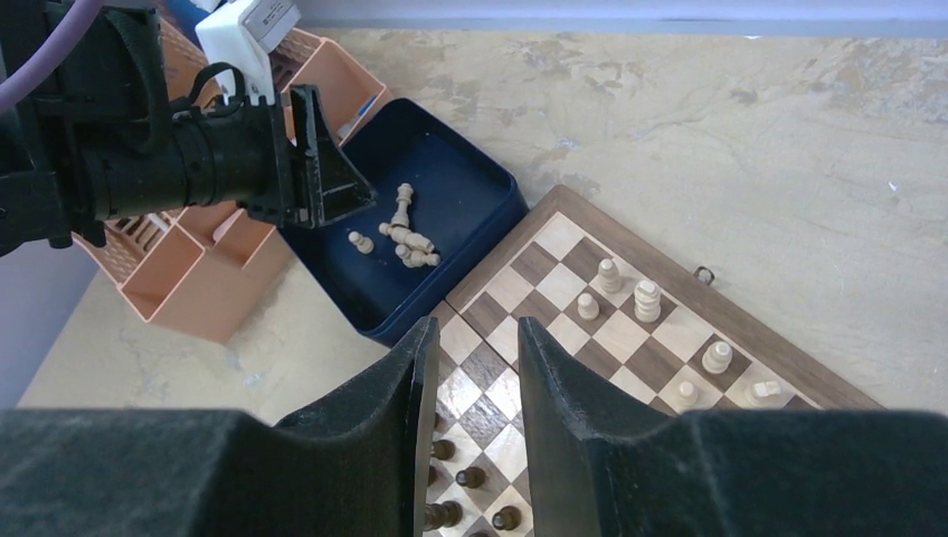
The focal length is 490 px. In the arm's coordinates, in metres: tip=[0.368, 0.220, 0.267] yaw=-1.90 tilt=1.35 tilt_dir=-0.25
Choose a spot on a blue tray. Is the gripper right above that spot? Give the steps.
Blue tray: pixel (406, 148)
Going straight down, the gripper lands at: (592, 432)
Gap right in the picture ≈ -0.168 m
Gap up in the picture ≈ 0.302 m
Picture right, in the arm's axes = (cos(yaw), sin(yaw)) = (cos(-1.90), sin(-1.90)) = (-0.323, -0.946)
Picture up, in the arm's axes = (-sin(yaw), cos(yaw)) = (0.946, -0.323)
Move = gap right × picture right + gap up × picture up = -0.168 × (-0.323, -0.946) + 0.302 × (0.946, -0.323) = (0.340, 0.061) m
Goal = tip + move = (0.368, 0.220) + (0.340, 0.061) = (0.708, 0.281) m
Length of the move = √(0.340² + 0.061²) = 0.345 m
Lined up (within 0.02 m)? 0.345 ≥ 0.02, so no
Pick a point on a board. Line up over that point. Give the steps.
Board: pixel (531, 279)
Going straight down, the gripper lands at: (592, 432)
Gap right in the picture ≈ -0.033 m
Gap up in the picture ≈ 0.119 m
Picture right, in the arm's axes = (cos(yaw), sin(yaw)) = (cos(-1.90), sin(-1.90)) = (-0.323, -0.946)
Picture up, in the arm's axes = (-sin(yaw), cos(yaw)) = (0.946, -0.323)
Move = gap right × picture right + gap up × picture up = -0.033 × (-0.323, -0.946) + 0.119 × (0.946, -0.323) = (0.123, -0.007) m
Goal = tip + move = (0.368, 0.220) + (0.123, -0.007) = (0.491, 0.213) m
Length of the move = √(0.123² + (-0.007)²) = 0.123 m
Lined up before the move (within 0.02 m)? 0.123 ≥ 0.02, so no
